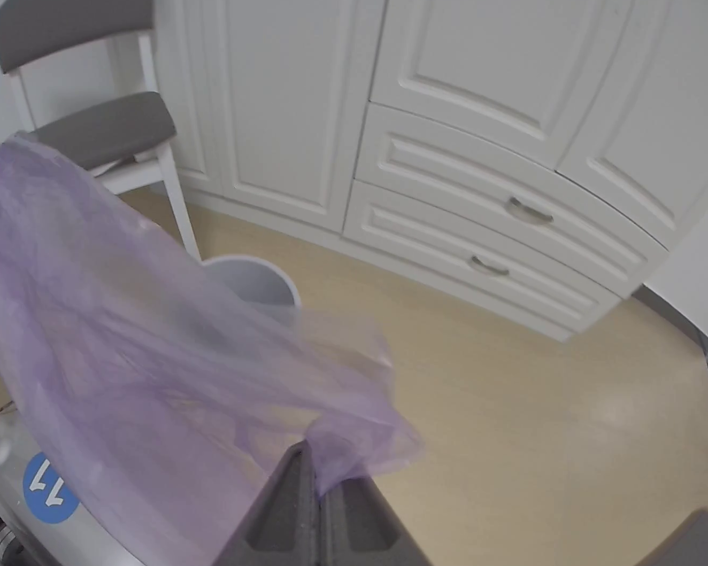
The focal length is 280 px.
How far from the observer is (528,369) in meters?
0.717

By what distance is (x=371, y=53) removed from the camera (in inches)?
17.20

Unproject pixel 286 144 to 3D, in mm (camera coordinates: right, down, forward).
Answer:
(-155, -339, 624)

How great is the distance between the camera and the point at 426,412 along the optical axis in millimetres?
588

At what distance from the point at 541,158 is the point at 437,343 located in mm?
490

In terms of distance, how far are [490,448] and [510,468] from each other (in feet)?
0.246

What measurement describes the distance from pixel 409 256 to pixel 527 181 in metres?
0.348

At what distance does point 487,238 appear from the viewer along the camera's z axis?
64.7 centimetres

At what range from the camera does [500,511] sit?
1.521ft

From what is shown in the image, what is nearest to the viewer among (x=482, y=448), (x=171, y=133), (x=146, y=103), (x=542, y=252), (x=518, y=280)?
(x=171, y=133)

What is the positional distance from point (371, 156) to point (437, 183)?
0.509 feet

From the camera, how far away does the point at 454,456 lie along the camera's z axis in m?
0.532

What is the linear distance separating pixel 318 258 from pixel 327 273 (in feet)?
0.205

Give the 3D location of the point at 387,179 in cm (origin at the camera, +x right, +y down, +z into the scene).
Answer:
(8.1, -23.6, 62.4)

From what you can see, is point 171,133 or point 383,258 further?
point 383,258

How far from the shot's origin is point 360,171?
2.060ft

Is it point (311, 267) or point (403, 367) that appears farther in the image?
point (311, 267)

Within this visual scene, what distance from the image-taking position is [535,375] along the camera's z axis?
0.707 meters

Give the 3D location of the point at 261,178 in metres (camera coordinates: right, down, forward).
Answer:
(-0.250, -0.294, 0.716)

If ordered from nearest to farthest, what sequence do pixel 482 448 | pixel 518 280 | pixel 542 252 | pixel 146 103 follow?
pixel 146 103 < pixel 482 448 < pixel 542 252 < pixel 518 280

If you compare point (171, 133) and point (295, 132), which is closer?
point (171, 133)

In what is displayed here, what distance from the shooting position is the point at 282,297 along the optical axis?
0.474 m

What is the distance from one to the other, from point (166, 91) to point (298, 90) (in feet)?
1.310
